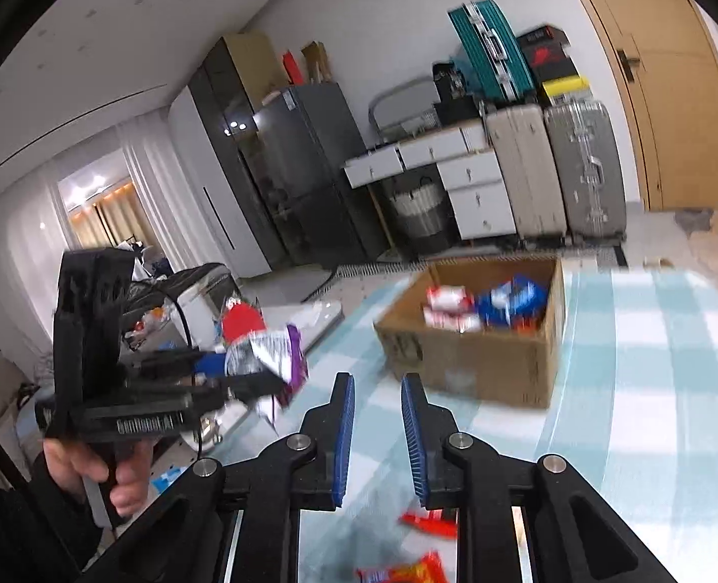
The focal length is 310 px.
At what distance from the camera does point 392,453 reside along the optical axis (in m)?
0.33

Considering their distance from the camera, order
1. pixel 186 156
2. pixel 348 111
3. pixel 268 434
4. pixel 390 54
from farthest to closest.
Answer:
pixel 186 156, pixel 348 111, pixel 390 54, pixel 268 434

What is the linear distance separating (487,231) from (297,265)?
6.686 feet

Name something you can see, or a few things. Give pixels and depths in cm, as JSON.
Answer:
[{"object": "box", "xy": [482, 362], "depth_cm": 31.4}]

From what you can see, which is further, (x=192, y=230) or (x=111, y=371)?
(x=192, y=230)

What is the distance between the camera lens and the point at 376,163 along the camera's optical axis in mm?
2052

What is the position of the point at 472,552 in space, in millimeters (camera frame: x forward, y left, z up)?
(41, -22, -51)

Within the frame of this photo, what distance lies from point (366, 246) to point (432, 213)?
25.36 inches

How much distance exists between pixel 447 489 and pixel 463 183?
198.9 centimetres

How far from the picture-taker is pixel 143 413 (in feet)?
0.32

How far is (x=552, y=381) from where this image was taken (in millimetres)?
287

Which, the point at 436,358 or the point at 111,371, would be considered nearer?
the point at 111,371

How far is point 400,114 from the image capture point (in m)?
2.13

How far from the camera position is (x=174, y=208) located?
336.4 centimetres

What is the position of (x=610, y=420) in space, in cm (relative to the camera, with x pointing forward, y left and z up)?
(22.8, -27.0, -13.5)

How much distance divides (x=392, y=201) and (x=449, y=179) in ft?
1.63

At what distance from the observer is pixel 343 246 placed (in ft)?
8.60

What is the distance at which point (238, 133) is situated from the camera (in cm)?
268.2
